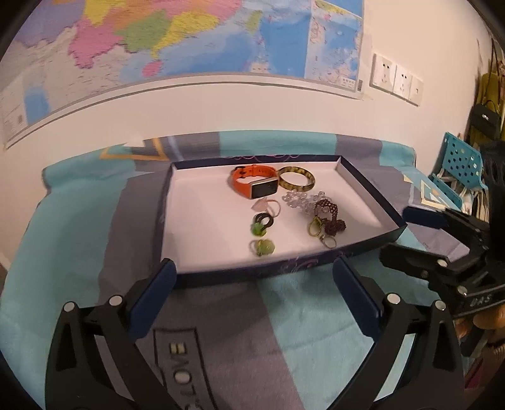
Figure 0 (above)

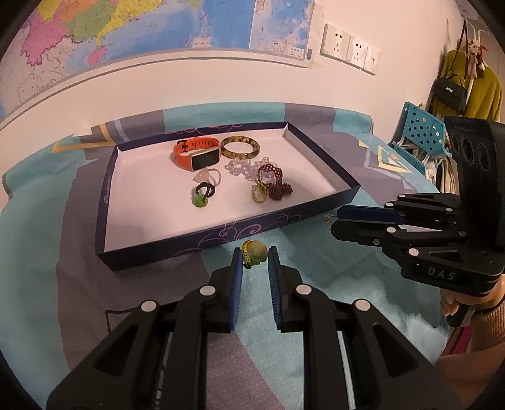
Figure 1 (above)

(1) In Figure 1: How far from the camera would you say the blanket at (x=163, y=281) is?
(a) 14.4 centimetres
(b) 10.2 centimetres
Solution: a
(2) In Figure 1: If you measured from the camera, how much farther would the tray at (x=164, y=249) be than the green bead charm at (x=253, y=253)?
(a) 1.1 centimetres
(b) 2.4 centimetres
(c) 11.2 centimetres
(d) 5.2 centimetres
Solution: b
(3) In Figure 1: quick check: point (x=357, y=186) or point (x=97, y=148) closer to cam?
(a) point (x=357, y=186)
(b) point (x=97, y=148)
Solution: a
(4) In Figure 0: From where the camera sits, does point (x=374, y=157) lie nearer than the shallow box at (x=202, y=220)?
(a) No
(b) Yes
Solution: a
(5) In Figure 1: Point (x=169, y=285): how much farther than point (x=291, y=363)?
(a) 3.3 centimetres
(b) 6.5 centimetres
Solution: a
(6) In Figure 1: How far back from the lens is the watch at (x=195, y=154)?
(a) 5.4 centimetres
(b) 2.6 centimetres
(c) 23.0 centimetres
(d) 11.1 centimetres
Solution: c
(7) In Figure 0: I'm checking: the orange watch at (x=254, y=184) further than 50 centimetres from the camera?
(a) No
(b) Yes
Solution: a
